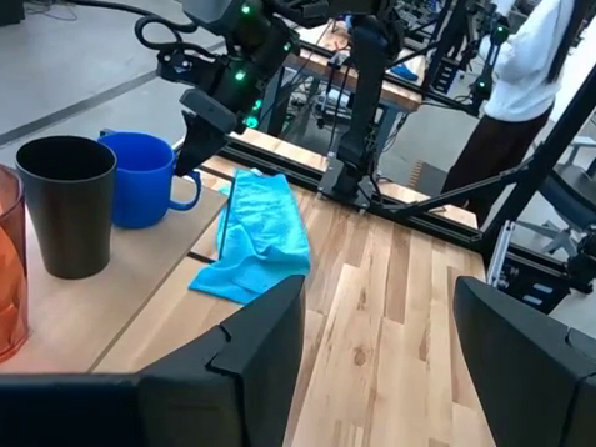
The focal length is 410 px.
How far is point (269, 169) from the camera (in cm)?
96.0
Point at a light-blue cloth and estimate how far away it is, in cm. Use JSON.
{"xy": [268, 251], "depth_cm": 69.8}
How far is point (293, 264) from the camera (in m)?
0.71
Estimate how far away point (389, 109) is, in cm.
185.5
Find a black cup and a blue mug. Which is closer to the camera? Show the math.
Black cup: at (65, 164), depth ~ 38.4 cm
Blue mug: at (143, 151), depth ~ 50.1 cm
Compare the depths: 38.4 < 50.1
Answer: black cup
